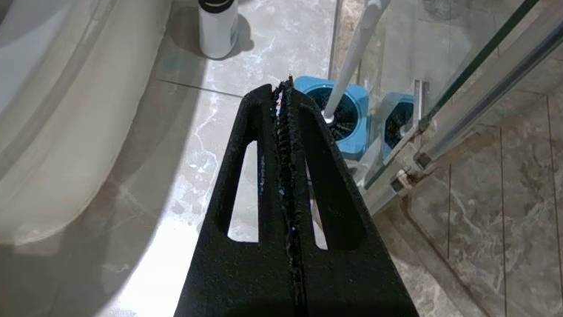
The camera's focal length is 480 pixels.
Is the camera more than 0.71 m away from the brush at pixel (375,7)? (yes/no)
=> No
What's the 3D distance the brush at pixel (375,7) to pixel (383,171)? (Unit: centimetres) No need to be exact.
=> About 18 cm.
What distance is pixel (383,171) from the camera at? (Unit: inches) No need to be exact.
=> Pixel (383,171) sits about 21 in away.
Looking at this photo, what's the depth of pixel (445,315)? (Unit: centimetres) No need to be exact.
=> Around 67 cm.
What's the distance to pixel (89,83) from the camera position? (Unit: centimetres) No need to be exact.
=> I'd estimate 60 cm.
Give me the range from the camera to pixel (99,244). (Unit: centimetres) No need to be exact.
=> Its depth is about 69 cm.
